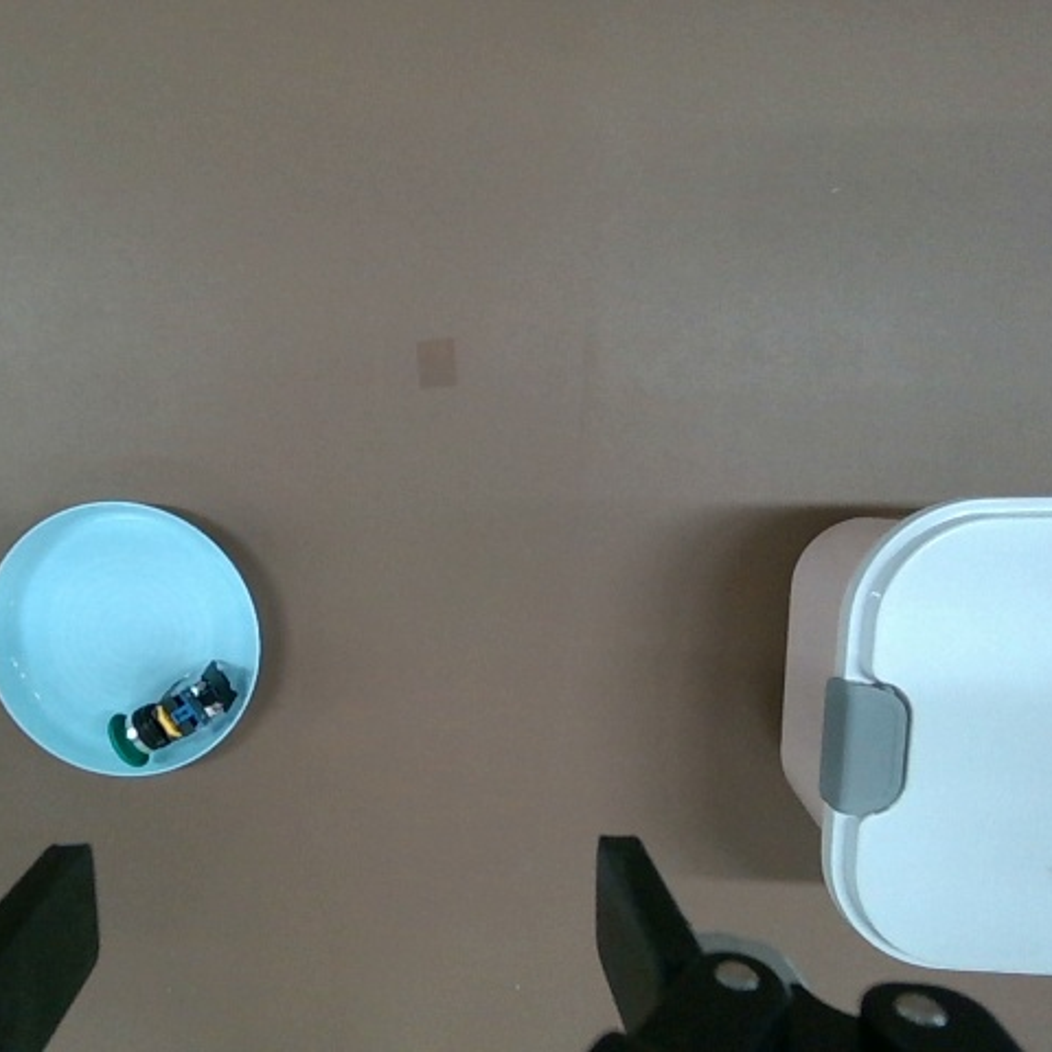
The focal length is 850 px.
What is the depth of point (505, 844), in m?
0.580
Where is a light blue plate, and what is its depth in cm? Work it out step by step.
Pixel: (93, 614)
Endpoints: (122, 502), (122, 776)
Span in the image = 776 − 502 = 274 px
Actual span ≈ 18.3 cm
Distance from the camera = focal length × actual span / span in the image = 850 × 18.3 / 274 = 56.8 cm
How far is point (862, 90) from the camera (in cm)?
50.5
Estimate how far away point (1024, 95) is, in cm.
50.0
